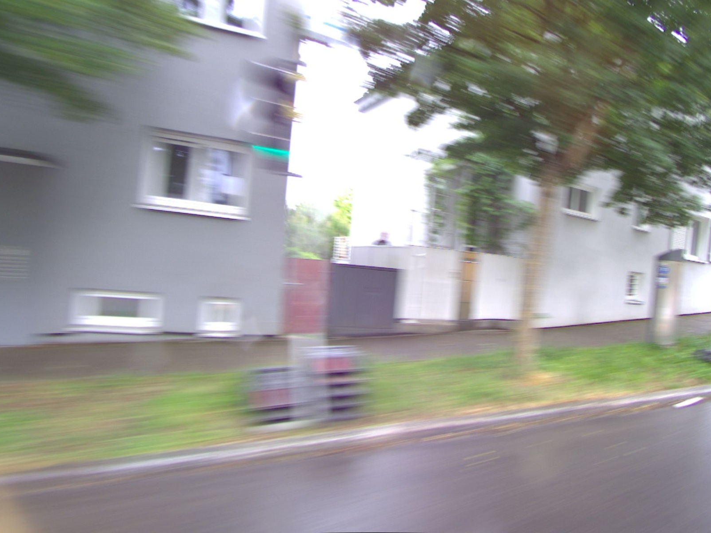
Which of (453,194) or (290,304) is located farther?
(453,194)

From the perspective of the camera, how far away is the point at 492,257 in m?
9.13

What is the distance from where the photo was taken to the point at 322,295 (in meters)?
7.94

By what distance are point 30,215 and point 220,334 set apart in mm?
3139

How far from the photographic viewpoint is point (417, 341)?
7.89m

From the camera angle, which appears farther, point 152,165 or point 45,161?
point 152,165

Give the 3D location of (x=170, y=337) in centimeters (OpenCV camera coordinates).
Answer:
(-294, 110, 713)

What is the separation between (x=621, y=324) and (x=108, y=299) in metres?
10.6

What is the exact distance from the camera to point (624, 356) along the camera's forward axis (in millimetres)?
6374

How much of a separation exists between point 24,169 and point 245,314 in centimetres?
371

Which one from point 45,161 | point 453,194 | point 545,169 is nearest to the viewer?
point 545,169

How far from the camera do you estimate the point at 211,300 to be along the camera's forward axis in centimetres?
741

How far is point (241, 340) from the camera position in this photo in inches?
285

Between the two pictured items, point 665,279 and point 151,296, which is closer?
point 151,296

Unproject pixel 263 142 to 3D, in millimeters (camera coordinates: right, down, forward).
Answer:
(-821, -1071, 3996)

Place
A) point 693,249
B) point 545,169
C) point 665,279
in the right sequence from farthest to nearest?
point 693,249
point 665,279
point 545,169

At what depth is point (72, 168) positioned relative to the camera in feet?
22.1

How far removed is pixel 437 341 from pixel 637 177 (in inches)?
165

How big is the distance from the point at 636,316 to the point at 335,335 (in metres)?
8.43

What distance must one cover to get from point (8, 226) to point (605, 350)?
9.02m

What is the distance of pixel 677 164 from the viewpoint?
6074 mm

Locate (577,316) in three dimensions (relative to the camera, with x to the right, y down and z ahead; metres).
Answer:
(5.28, 1.15, 10.17)

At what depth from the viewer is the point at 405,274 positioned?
844cm
